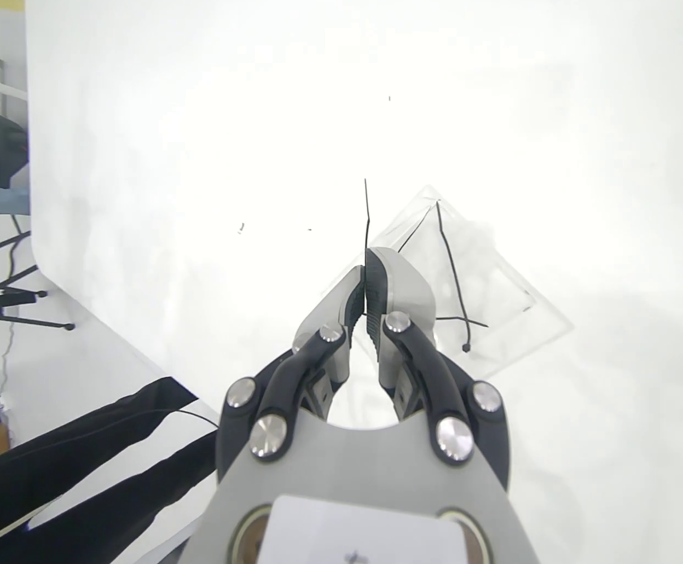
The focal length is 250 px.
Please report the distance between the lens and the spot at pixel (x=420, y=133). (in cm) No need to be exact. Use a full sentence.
Relative to the camera, the spot at pixel (x=420, y=133) sits at a depth of 15 centimeters.

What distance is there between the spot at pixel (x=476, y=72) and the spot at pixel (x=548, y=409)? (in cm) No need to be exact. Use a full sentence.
The segment joining the spot at pixel (x=476, y=72) and the spot at pixel (x=548, y=409) has a length of 21 centimeters.

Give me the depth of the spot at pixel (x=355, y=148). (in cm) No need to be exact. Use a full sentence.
The range from the camera to the spot at pixel (x=355, y=148) is 17 centimeters.

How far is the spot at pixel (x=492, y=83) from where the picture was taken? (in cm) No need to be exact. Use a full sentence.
From the viewpoint of this photo, the spot at pixel (x=492, y=83) is 13 centimeters away.

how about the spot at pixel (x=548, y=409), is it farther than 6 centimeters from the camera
Yes

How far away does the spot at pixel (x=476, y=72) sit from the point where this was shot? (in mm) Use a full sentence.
The depth of the spot at pixel (x=476, y=72) is 128 millimeters.

